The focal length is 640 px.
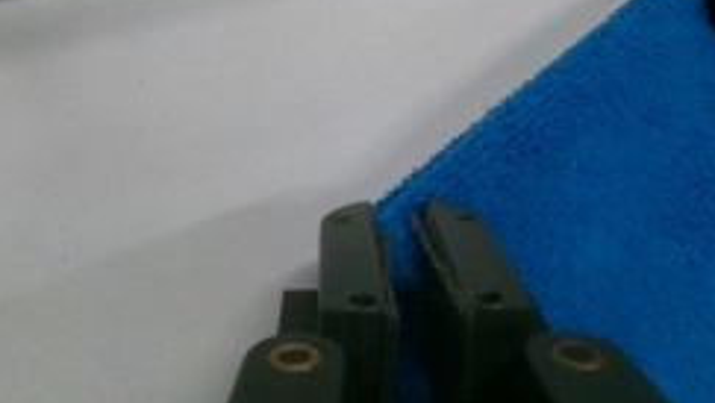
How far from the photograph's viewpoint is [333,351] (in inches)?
2.72

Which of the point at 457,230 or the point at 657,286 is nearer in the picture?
the point at 457,230

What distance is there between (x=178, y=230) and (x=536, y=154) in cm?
6.8

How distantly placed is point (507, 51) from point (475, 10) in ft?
0.042

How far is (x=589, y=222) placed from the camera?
12.1 centimetres

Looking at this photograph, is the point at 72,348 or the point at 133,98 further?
the point at 133,98

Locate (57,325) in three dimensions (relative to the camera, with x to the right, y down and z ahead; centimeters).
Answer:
(-4.6, 1.9, 9.6)

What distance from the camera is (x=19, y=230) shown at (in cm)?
10.0

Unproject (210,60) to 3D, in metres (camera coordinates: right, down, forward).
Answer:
(-0.029, -0.028, 0.126)

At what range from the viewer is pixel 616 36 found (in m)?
0.149

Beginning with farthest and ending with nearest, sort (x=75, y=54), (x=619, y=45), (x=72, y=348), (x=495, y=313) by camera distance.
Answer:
(x=619, y=45)
(x=75, y=54)
(x=72, y=348)
(x=495, y=313)

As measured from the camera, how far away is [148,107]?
11.7 centimetres

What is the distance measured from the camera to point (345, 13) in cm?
14.2

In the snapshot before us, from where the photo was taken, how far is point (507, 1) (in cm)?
16.1

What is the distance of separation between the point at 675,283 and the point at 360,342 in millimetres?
75

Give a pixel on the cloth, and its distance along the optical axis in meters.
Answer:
[710,204], 0.134 meters

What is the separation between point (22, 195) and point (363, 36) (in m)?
0.076

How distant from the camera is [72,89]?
4.47 inches
